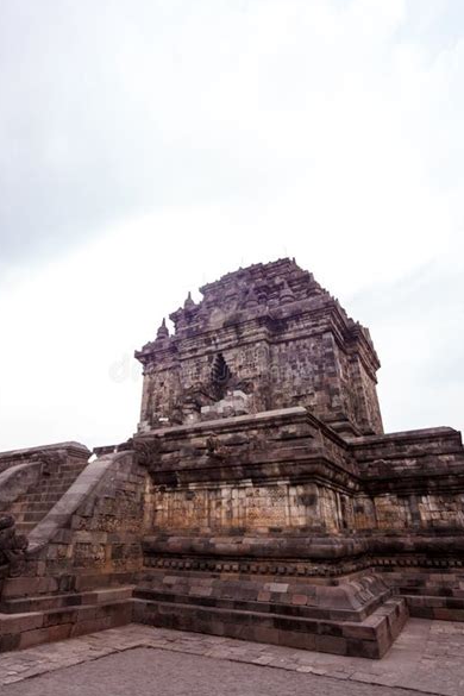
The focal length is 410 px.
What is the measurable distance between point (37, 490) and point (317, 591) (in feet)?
25.7

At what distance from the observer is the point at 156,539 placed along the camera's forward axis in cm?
932

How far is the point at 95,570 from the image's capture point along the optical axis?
8151 millimetres

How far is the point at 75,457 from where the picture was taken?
12.5 metres

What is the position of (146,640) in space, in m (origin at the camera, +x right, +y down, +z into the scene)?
(-1.48, 5.11, 6.96)

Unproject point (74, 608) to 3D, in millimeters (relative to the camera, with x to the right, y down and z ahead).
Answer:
(-2821, 4673, 7127)

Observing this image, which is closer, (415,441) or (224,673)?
(224,673)

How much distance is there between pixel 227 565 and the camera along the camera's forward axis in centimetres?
833

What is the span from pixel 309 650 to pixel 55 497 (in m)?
7.08

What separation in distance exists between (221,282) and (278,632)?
749 inches

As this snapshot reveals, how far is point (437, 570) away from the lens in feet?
32.5

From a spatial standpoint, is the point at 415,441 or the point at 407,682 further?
the point at 415,441

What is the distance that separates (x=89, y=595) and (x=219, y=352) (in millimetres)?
13154

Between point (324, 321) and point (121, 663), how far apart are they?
48.7ft

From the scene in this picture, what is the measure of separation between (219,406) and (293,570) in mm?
10198

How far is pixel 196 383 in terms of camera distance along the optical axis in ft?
64.4

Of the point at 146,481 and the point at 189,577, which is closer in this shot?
the point at 189,577

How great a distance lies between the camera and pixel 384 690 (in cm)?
492

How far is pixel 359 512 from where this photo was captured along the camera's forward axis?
10827 millimetres

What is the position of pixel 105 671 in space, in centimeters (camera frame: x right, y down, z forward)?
(-170, 436, 534)

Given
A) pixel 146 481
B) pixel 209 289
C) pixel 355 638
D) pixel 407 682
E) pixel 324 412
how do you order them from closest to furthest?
1. pixel 407 682
2. pixel 355 638
3. pixel 146 481
4. pixel 324 412
5. pixel 209 289

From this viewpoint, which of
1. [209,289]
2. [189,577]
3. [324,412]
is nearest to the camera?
[189,577]

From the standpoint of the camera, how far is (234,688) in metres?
4.92
